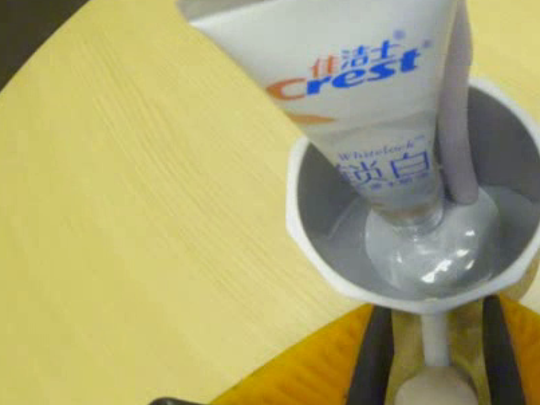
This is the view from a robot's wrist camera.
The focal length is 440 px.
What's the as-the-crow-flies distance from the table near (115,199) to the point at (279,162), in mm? Roughly 153 mm.
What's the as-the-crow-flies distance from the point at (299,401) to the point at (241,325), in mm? Roughly 176 mm.
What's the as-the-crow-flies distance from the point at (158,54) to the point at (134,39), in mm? Roughly 52 mm.
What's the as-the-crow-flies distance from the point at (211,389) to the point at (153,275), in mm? Roughly 98 mm.
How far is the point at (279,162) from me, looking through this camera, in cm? It's 28.7 cm away.
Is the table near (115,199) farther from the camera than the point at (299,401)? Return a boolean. True
